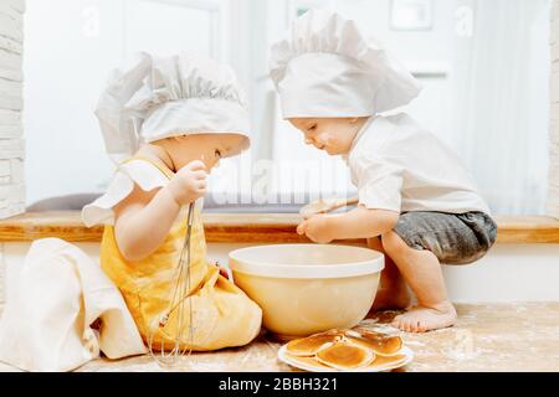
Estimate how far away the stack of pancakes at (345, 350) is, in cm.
91.4
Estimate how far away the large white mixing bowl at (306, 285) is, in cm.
101.0
